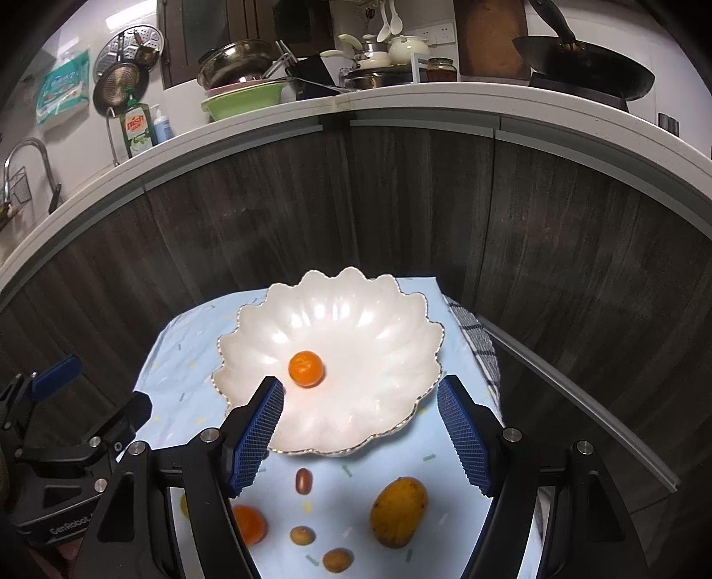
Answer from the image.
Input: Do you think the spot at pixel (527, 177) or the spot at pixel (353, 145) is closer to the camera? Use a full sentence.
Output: Between the spot at pixel (353, 145) and the spot at pixel (527, 177), the nearer to the camera turns out to be the spot at pixel (527, 177).
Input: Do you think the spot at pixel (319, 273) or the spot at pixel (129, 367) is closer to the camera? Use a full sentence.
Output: Between the spot at pixel (129, 367) and the spot at pixel (319, 273), the nearer to the camera turns out to be the spot at pixel (319, 273).
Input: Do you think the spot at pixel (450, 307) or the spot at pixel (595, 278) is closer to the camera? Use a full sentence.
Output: Between the spot at pixel (595, 278) and the spot at pixel (450, 307), the nearer to the camera turns out to be the spot at pixel (595, 278).
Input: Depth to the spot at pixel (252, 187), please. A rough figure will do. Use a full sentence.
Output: Measured from the camera, the spot at pixel (252, 187) is 50cm away.
